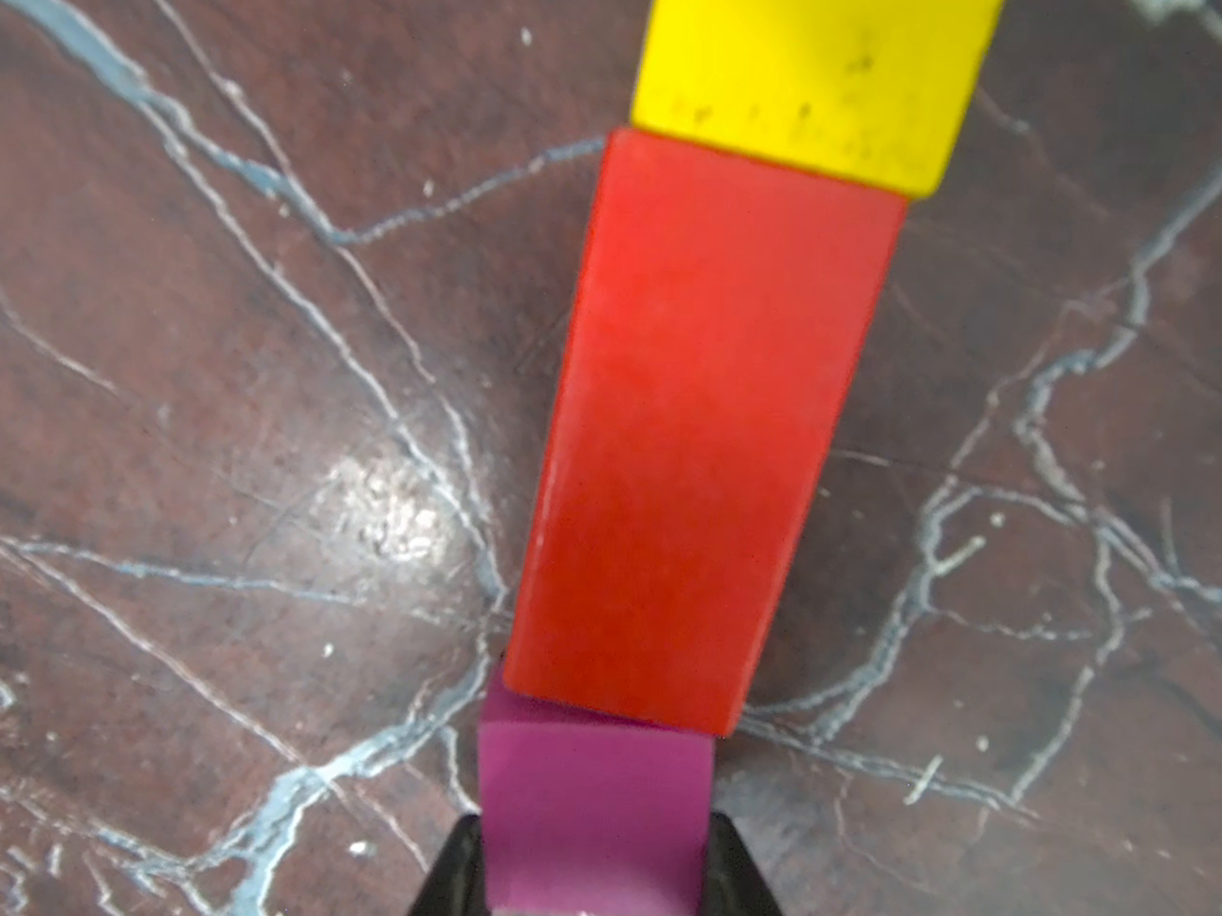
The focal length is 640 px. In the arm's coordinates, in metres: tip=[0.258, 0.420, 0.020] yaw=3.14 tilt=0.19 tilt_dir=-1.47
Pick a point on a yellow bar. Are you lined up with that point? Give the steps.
Yellow bar: at (821, 29)
Spot straight below the gripper: (592, 845)
Gap right in the image ≈ 0.021 m
Gap up in the image ≈ 0.095 m
Image right, in the arm's axes = (cos(yaw), sin(yaw)) = (cos(3.14), sin(3.14)) = (-1.000, 0.002)
Image up, in the arm's axes = (-sin(yaw), cos(yaw)) = (-0.002, -1.000)
Move = gap right · image right + gap up · image up = 0.021 · (-1.000, 0.002) + 0.095 · (-0.002, -1.000) = (-0.021, -0.095) m
Goal = tip + move = (0.258, 0.420) + (-0.021, -0.095) = (0.237, 0.325) m
Length of the move = √((-0.021)² + (-0.095)²) = 0.097 m
Lined up (within 0.02 m)? 0.097 ≥ 0.02, so no
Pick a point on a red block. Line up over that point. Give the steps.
Red block: at (732, 274)
Spot straight below the gripper: (592, 845)
Gap right in the image ≈ 0.014 m
Gap up in the image ≈ 0.075 m
Image right, in the arm's axes = (cos(yaw), sin(yaw)) = (cos(3.14), sin(3.14)) = (-1.000, 0.002)
Image up, in the arm's axes = (-sin(yaw), cos(yaw)) = (-0.002, -1.000)
Move = gap right · image right + gap up · image up = 0.014 · (-1.000, 0.002) + 0.075 · (-0.002, -1.000) = (-0.014, -0.075) m
Goal = tip + move = (0.258, 0.420) + (-0.014, -0.075) = (0.244, 0.345) m
Length of the move = √((-0.014)² + (-0.075)²) = 0.076 m
Lined up before the move (within 0.02 m)? 0.076 ≥ 0.02, so no
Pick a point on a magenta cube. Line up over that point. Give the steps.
Magenta cube: at (593, 788)
Spot straight below the gripper: (592, 845)
Gap right in the image ≈ 0.001 m
Gap up in the image ≈ 0.016 m
Image right, in the arm's axes = (cos(yaw), sin(yaw)) = (cos(3.14), sin(3.14)) = (-1.000, 0.002)
Image up, in the arm's axes = (-sin(yaw), cos(yaw)) = (-0.002, -1.000)
Move = gap right · image right + gap up · image up = 0.001 · (-1.000, 0.002) + 0.016 · (-0.002, -1.000) = (-0.001, -0.016) m
Goal = tip + move = (0.258, 0.420) + (-0.001, -0.016) = (0.257, 0.404) m
Length of the move = √((-0.001)² + (-0.016)²) = 0.016 m
Lined up before the move (within 0.02 m)? 0.016 < 0.02, so yes
